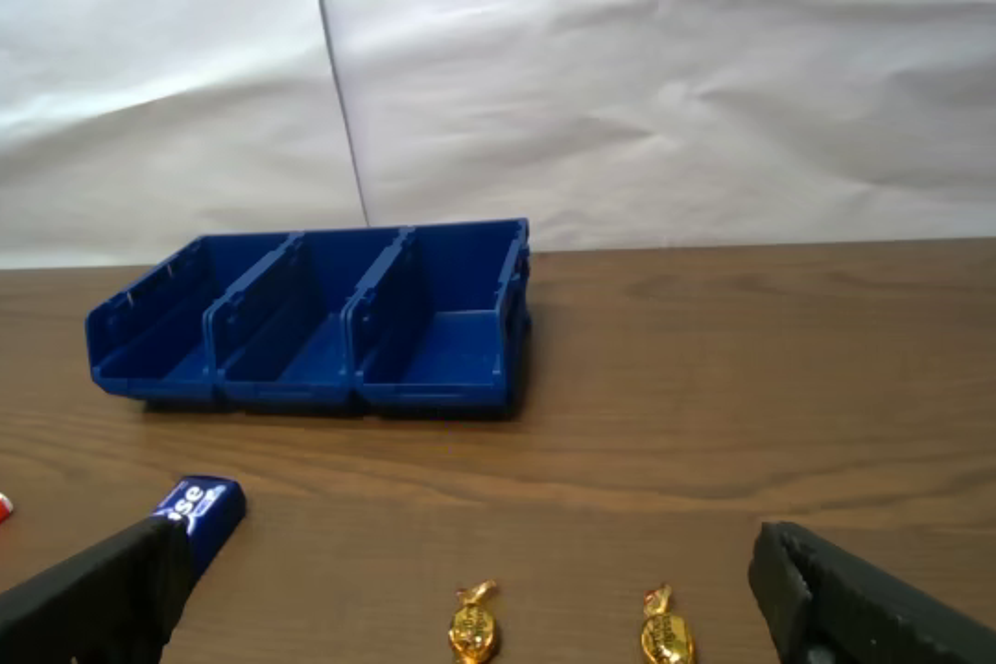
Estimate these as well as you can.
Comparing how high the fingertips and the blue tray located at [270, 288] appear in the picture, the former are lower.
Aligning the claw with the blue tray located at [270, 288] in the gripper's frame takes 16.5 cm left and 11.1 cm down.
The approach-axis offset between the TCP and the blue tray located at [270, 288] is 34.5 cm.
